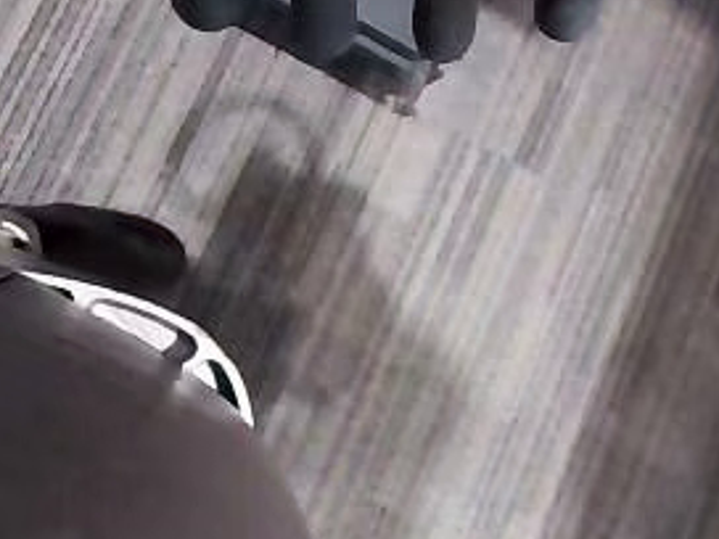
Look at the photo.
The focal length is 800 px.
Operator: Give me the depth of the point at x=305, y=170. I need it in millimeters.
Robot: 620
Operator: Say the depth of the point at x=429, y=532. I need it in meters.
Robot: 0.660
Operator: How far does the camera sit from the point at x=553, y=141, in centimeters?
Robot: 68.0
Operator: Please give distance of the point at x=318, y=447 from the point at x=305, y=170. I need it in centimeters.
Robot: 21.6
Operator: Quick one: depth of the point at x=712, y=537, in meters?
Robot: 0.743
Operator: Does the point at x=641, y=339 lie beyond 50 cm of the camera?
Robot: Yep
